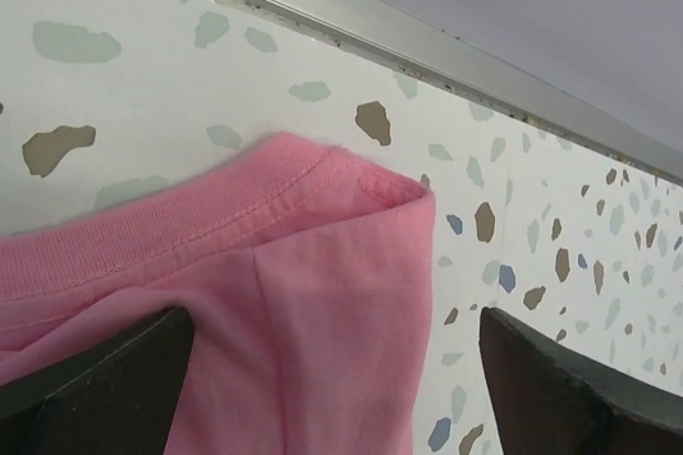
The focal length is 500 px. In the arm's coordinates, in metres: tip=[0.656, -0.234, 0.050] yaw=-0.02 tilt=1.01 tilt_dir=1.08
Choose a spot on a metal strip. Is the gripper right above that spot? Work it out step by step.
Metal strip: at (453, 65)
Where the gripper would land: (308, 312)
Gap right in the picture: about 0.086 m
Gap up in the picture: about 0.104 m
Picture right, in the arm's axes = (cos(yaw), sin(yaw)) = (cos(-0.02), sin(-0.02)) = (1.000, -0.020)
Picture up, in the arm's axes = (-sin(yaw), cos(yaw)) = (0.020, 1.000)
Move = gap right * picture right + gap up * picture up = 0.086 * (1.000, -0.020) + 0.104 * (0.020, 1.000) = (0.088, 0.102) m
Goal = tip + move = (0.656, -0.234) + (0.088, 0.102) = (0.744, -0.132) m
Length of the move = sqrt(0.088^2 + 0.102^2) = 0.135 m
Lined up (within 0.02 m)? 0.135 >= 0.02, so no
